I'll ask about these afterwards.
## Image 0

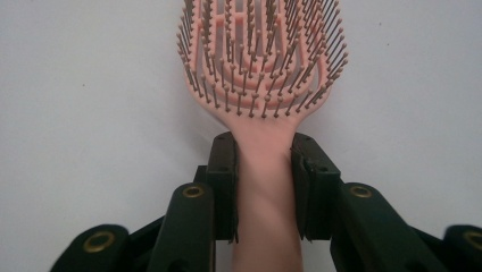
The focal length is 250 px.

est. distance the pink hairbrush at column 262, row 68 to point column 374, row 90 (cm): 9.0
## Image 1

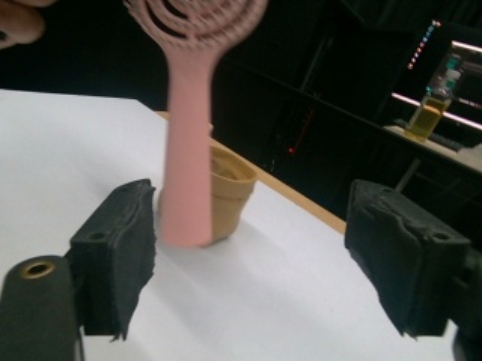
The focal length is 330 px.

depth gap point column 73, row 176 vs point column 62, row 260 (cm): 27.2
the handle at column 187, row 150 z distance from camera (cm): 17.2
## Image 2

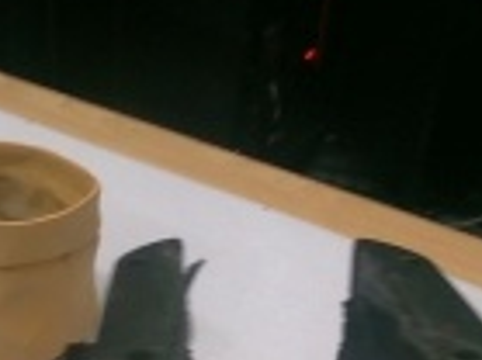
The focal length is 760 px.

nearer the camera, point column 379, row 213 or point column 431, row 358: point column 431, row 358
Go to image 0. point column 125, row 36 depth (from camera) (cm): 14.4
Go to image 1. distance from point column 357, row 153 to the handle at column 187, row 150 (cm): 162.8
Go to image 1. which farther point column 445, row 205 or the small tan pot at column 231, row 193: point column 445, row 205
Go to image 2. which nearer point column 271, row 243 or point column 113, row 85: point column 271, row 243
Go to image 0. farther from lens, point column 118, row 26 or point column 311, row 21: point column 118, row 26
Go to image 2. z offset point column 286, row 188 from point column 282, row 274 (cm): 13.7
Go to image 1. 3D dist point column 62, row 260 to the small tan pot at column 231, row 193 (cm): 22.9
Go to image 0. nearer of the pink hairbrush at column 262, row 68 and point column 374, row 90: pink hairbrush at column 262, row 68
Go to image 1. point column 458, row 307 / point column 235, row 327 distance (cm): 19.9
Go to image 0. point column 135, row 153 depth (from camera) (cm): 11.8
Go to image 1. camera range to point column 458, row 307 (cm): 6.7
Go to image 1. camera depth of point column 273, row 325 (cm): 25.7
